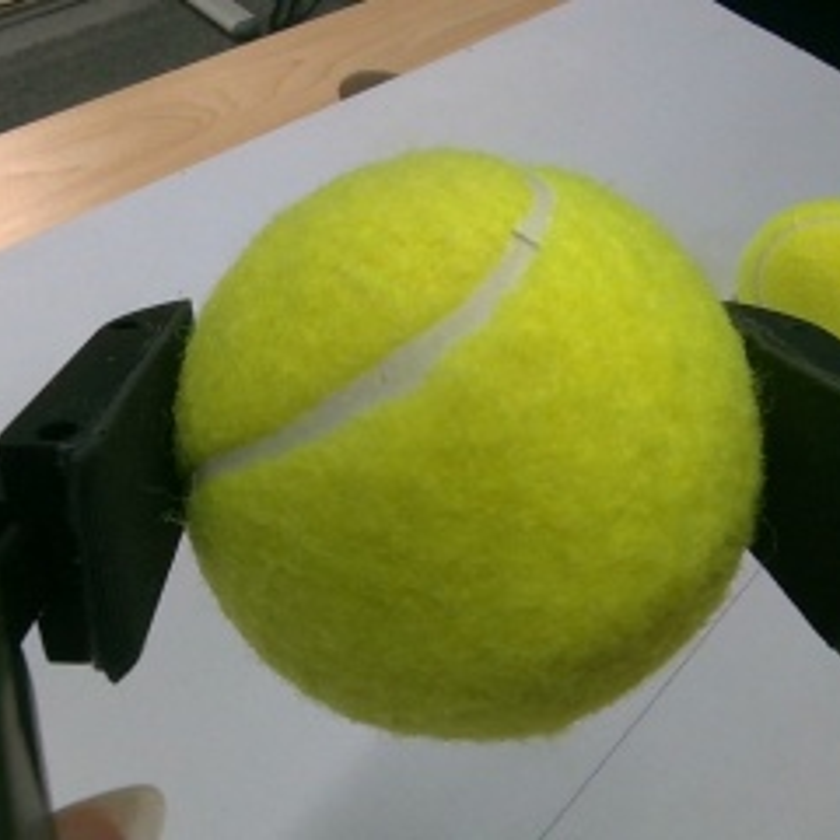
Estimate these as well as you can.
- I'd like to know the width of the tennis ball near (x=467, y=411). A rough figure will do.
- 7 cm
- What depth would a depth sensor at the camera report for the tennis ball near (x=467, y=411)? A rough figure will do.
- 7 cm
